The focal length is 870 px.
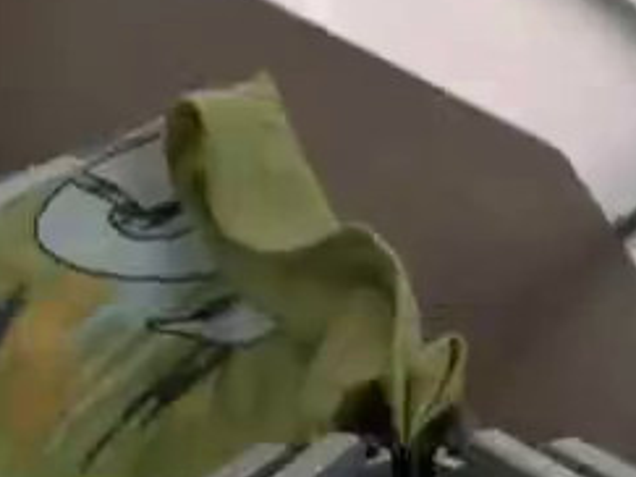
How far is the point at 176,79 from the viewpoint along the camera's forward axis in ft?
1.606

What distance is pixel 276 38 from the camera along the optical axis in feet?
2.009

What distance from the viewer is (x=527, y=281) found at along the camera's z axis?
2.117 ft

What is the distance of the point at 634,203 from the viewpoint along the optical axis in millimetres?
1335

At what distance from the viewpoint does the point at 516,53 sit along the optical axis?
1049mm

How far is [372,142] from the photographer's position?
61.1 cm

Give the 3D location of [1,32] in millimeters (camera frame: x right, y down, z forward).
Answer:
(-150, -98, 416)

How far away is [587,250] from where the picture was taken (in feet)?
2.544

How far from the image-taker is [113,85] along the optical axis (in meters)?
0.447

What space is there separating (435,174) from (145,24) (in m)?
0.248

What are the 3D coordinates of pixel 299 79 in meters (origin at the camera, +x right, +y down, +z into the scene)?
(-0.012, -0.109, 0.595)

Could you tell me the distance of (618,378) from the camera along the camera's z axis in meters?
0.645

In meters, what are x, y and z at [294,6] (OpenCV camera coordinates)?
(-0.024, -0.242, 0.896)
